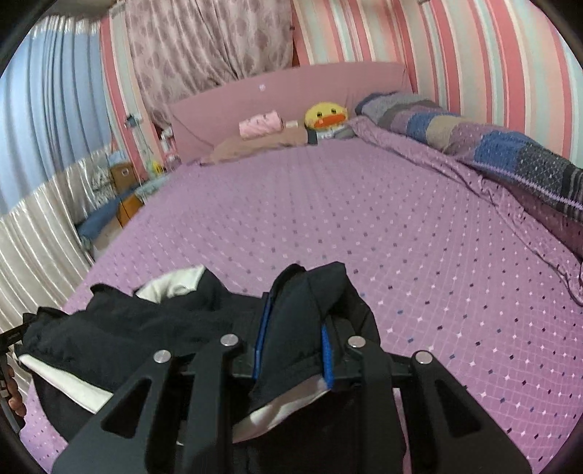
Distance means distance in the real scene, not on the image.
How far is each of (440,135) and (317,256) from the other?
71.0cm

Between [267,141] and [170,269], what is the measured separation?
1.099 metres

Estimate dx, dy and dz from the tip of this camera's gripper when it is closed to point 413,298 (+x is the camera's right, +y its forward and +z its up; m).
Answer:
(0.196, 0.183, -0.052)

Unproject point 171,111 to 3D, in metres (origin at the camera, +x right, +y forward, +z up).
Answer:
(-0.958, 1.423, 1.065)

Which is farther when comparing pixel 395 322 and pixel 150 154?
pixel 150 154

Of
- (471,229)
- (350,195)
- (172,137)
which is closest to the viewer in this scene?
(471,229)

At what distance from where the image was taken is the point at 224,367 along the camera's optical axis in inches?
2.73

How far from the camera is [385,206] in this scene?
1.785 feet

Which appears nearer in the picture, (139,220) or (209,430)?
(209,430)

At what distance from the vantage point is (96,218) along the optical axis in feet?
4.252

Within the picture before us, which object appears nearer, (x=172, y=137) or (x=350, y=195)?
(x=350, y=195)

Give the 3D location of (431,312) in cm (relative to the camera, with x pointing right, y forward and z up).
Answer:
(21.5, 28.2, -10.5)

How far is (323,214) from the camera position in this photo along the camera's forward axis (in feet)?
1.874

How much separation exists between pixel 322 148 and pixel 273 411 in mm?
1214

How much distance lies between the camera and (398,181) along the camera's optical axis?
2.120 ft

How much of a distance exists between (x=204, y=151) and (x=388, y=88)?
152.0cm

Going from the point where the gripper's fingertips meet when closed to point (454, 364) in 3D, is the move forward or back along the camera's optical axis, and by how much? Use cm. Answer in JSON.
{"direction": "forward", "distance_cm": 7.7}

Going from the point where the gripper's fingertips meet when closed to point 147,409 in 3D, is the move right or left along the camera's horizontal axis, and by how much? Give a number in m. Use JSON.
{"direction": "left", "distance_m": 0.043}

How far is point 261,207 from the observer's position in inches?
26.59

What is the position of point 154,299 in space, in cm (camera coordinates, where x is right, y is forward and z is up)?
(-25.3, 36.1, -10.6)

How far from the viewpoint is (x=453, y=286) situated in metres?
0.305

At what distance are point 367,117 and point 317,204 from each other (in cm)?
100.5

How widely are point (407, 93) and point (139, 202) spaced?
2272mm

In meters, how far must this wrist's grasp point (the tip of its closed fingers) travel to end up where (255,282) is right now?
0.304

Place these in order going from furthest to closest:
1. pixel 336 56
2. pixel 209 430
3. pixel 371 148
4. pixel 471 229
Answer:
pixel 336 56 > pixel 371 148 > pixel 471 229 > pixel 209 430

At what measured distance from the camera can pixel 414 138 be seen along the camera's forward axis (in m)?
0.826

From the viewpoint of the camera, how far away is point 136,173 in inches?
71.48
